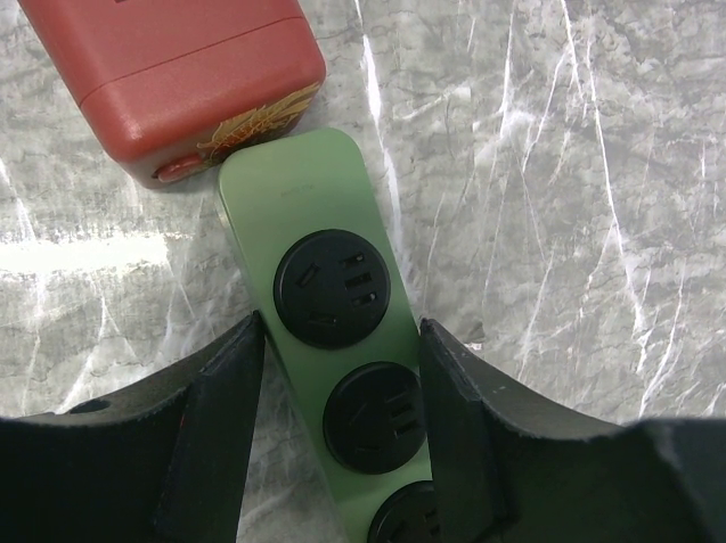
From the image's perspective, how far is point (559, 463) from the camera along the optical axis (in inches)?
1.87

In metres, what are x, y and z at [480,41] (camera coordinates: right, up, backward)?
(0.049, 0.096, -0.184)

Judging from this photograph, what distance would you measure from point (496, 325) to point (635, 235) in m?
0.088

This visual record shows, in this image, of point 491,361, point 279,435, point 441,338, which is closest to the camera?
point 441,338

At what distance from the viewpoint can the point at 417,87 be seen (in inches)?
6.94

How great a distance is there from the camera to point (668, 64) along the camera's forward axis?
21.8cm

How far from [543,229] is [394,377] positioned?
10.4cm

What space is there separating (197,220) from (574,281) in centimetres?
16.4

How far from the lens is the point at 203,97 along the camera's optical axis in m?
0.099

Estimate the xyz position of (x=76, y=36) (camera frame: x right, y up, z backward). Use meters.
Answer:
(-0.059, 0.048, -0.091)

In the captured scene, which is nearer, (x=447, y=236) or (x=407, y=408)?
(x=407, y=408)

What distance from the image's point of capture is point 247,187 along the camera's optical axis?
128 mm

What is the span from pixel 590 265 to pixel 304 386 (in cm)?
14.7

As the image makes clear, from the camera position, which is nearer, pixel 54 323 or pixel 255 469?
pixel 54 323

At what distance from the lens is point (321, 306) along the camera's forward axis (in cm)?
13.3

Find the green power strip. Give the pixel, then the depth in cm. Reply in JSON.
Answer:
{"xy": [307, 191], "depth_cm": 13.3}

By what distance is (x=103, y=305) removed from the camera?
5.67 inches

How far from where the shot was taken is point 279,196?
0.131m

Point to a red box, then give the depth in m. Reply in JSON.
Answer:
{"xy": [181, 66], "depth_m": 0.097}
